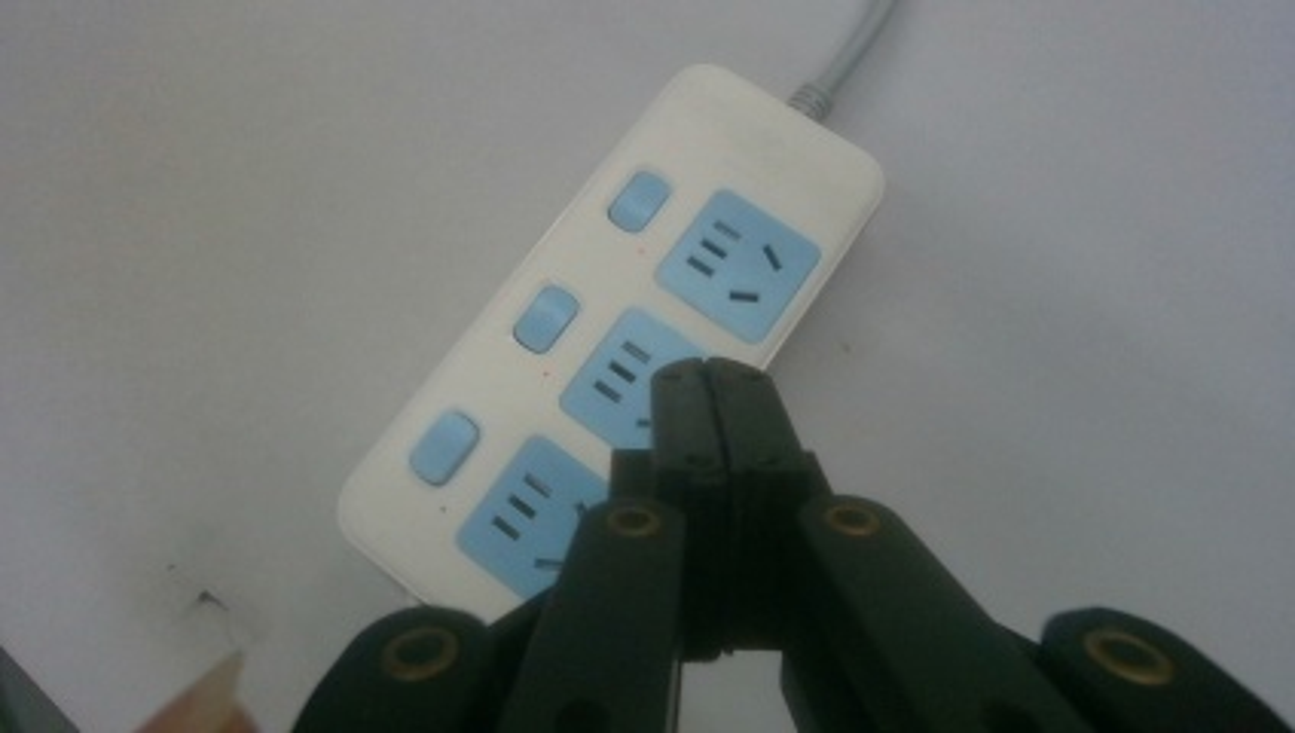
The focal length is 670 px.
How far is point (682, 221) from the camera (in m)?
0.18
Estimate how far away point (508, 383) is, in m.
0.17
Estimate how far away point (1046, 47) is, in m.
0.23
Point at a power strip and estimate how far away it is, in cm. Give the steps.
Position in the image: (682, 264)
Edge pixels: (416, 591), (805, 116)
Apparent size = √((805 - 416)² + (591 - 116)²) = 614 px
Physical size ≈ 16.4 cm
Depth = focal length · physical size / apparent size = 670 · 16.4 / 614 = 17.9 cm
